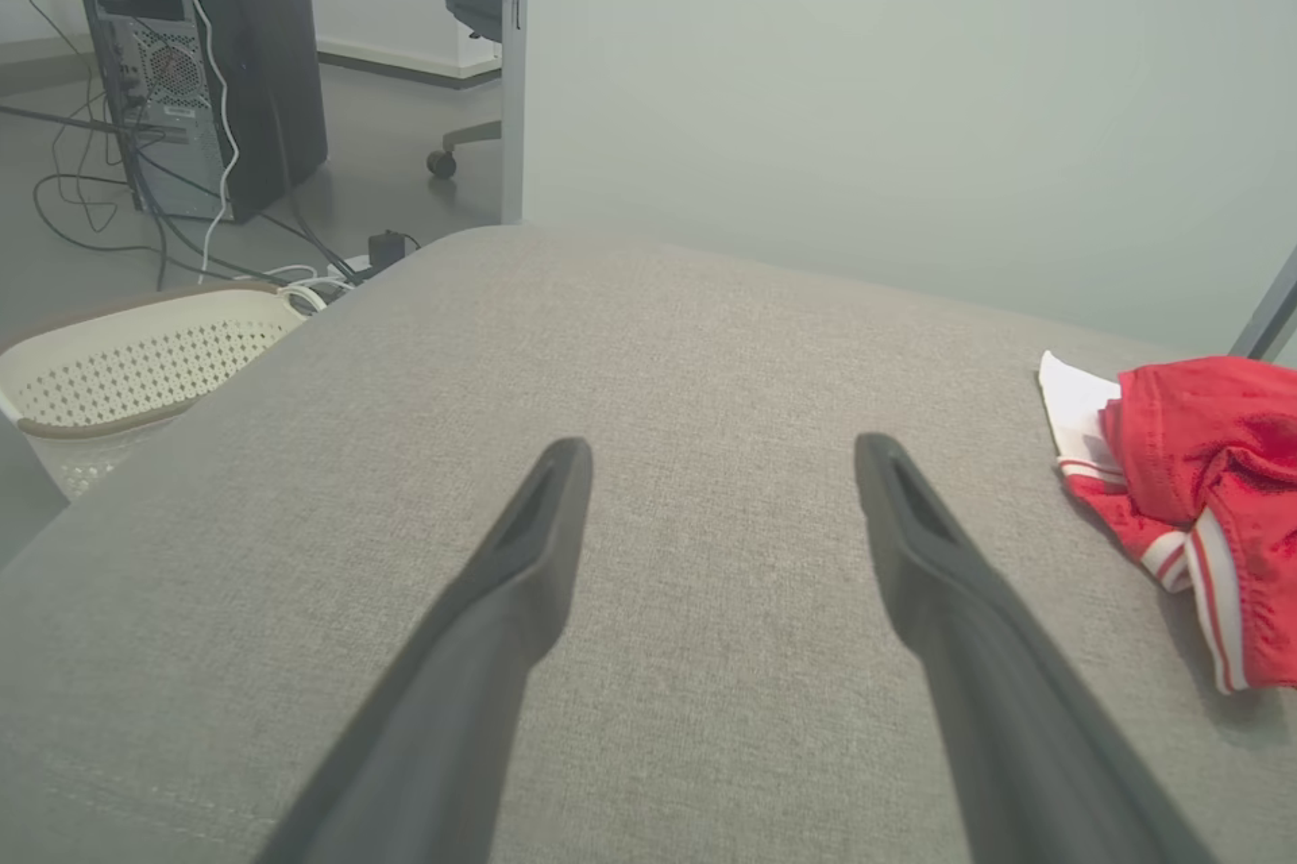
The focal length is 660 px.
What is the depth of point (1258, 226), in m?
0.776
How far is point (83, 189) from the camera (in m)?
1.299
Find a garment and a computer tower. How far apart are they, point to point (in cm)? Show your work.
Garment: pixel (1247, 454), depth ≈ 27.9 cm
Computer tower: pixel (149, 35), depth ≈ 100.6 cm
Offset in the image plane ≈ 131.2 cm
Depth offset = 100.6 - 27.9 = 72.7 cm
Straight-line distance = sqrt(offset in the image plane^2 + depth offset^2) = sqrt(131.2^2 + 72.7^2) = 150.0 cm
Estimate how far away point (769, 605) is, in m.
0.254
